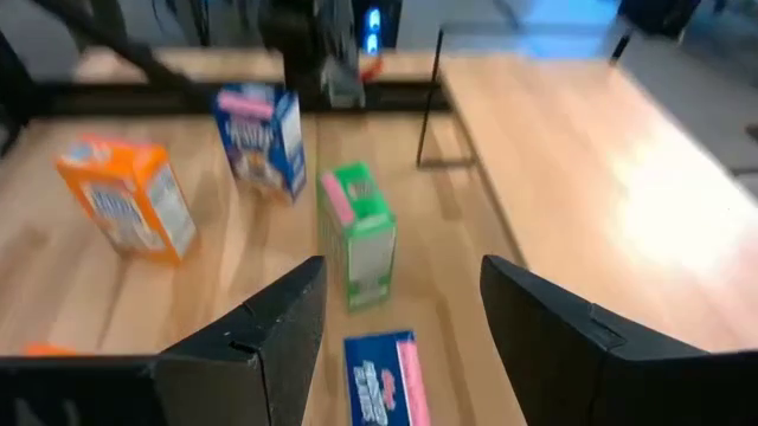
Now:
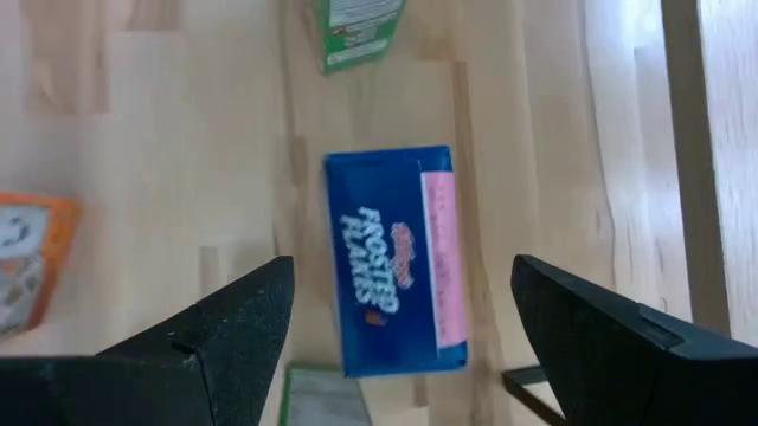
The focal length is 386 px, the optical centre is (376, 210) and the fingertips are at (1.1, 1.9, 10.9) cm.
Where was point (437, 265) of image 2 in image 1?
[409, 395]
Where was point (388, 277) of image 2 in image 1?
[380, 402]
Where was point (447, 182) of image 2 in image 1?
[412, 349]
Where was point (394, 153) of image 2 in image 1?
[382, 336]
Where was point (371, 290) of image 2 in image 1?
[371, 412]
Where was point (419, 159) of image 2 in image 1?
[395, 336]
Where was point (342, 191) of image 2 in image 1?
[354, 354]
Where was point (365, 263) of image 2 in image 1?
[367, 395]
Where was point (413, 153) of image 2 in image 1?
[393, 335]
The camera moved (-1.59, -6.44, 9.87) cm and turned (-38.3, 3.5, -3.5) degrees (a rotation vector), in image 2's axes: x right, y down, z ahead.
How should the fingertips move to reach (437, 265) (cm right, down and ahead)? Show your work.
Same point in image 1: (409, 395)
Lens distortion: small
With the camera's turn undone = (409, 395) rotated by (38.3, -3.5, 3.5) degrees = (380, 124)
Parallax in y = 124 - 265 = -141 px
Pixels from centre = 124 - 210 = -86 px
Depth = (focal length · move down - pixels from centre · move ahead) / parallax = (386 · (-6.44) - (-86) · 9.87) / (-141) = (-2485.84 - (-848.82)) / (-141) = -1637.02 / (-141) = 11.6 cm
Right of the camera = (x - centre x) · depth / focal length = (437 - 376) · 11.6 / 386 = 1.8 cm
Down from the camera = (y - centre y) · depth / focal length = (265 - 210) · 11.6 / 386 = 1.7 cm
From the fingertips = (right, down, depth) - fingertips = (1.8, 1.7, 11.6) - (1.1, 1.9, 10.9) = (0.7, -0.2, 0.7) cm
Between the fingers? maybe
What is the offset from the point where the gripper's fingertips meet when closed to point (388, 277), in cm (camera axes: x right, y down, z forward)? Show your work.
Same point in image 1: (380, 402)
Lens distortion: small
With the camera's turn undone = (380, 402) rotated by (38.3, -3.5, 3.5) degrees = (353, 128)
Parallax in y = 128 - 277 = -149 px
Pixels from centre = 128 - 210 = -82 px
Depth = (focal length · move down - pixels from centre · move ahead) / parallax = (386 · (-6.44) - (-82) · 9.87) / (-149) = (-2485.84 - (-809.34)) / (-149) = -1676.5 / (-149) = 11.3 cm
Right of the camera = (x - centre x) · depth / focal length = (388 - 376) · 11.3 / 386 = 0.4 cm
Down from the camera = (y - centre y) · depth / focal length = (277 - 210) · 11.3 / 386 = 2.0 cm
From the fingertips = (right, down, depth) - fingertips = (0.4, 2.0, 11.3) - (1.1, 1.9, 10.9) = (-0.7, 0.1, 0.4) cm
Between the fingers? yes
